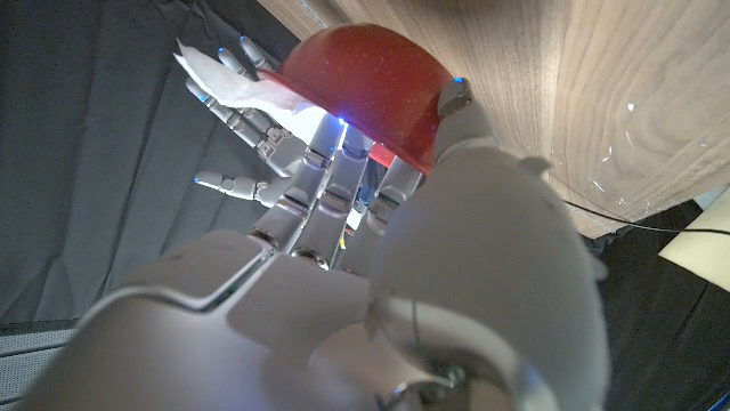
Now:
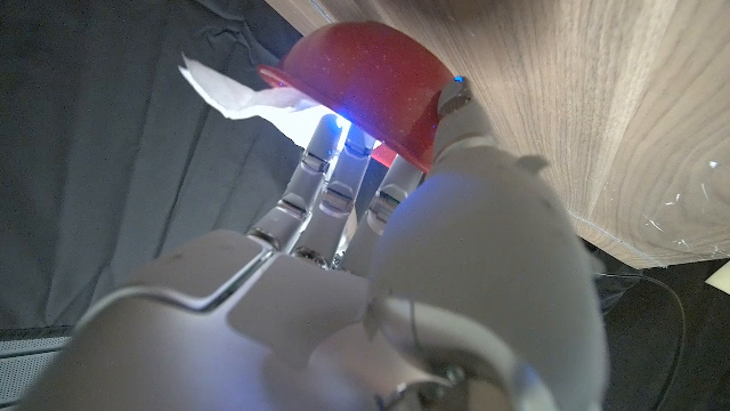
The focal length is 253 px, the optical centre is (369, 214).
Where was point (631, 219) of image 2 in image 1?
[579, 183]
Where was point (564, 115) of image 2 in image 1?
[505, 70]
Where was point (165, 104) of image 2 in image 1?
[113, 78]
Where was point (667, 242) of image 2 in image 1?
[611, 203]
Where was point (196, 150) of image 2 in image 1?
[152, 129]
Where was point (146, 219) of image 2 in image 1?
[100, 205]
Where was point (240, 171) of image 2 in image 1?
[203, 153]
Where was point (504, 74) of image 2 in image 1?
[448, 28]
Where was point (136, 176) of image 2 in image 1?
[84, 157]
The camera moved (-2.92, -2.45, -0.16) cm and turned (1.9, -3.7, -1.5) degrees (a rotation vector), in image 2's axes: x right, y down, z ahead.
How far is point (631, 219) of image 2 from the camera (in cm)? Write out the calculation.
In image 1: (579, 183)
Lens distortion: small
With the camera's turn undone = (579, 183) rotated by (-1.9, 3.7, 1.5) degrees = (608, 196)
Shift in x = 608 - 631 = -23 px
Pixels from centre = 608 - 369 = 239 px
Depth = (focal length * move right - pixels from centre * move ahead) / shift = (253 * (-2.92) - 239 * (-0.16)) / (-23) = (-738.76 - (-38.24)) / (-23) = -700.52 / (-23) = 30.5 cm
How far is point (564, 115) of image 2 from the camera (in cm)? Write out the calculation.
In image 1: (505, 70)
Lens distortion: small, but non-square pixels can throw off triangulation
Depth by eye ≈ 20.0 cm
